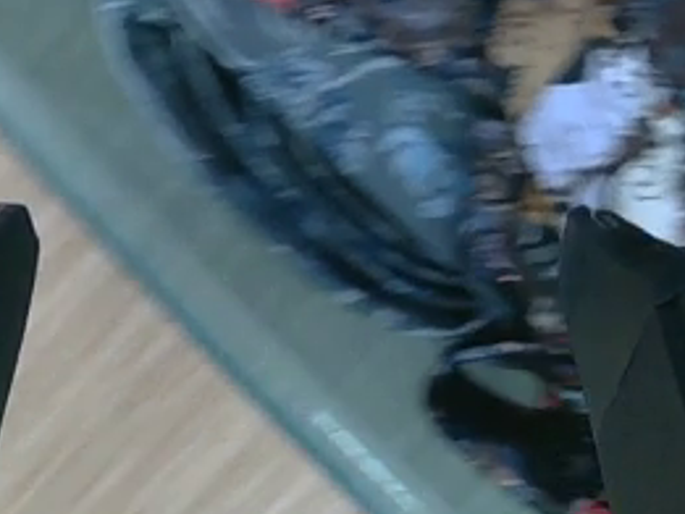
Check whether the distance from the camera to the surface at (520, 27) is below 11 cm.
no

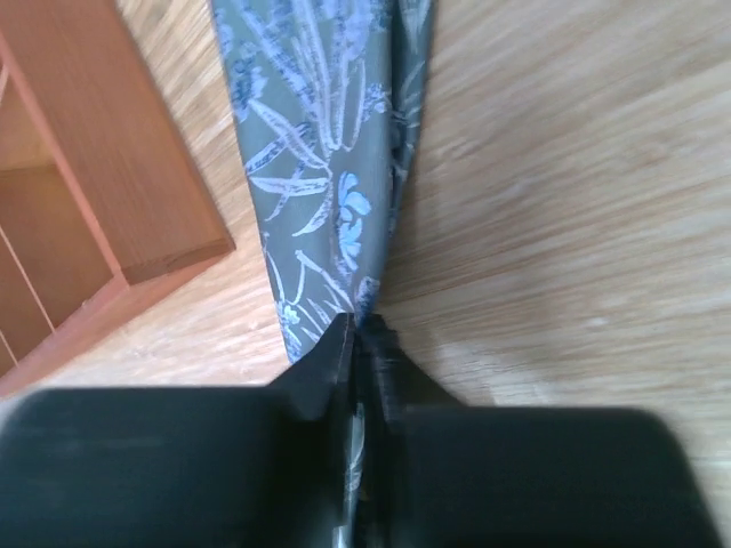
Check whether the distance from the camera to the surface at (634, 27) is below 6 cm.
no

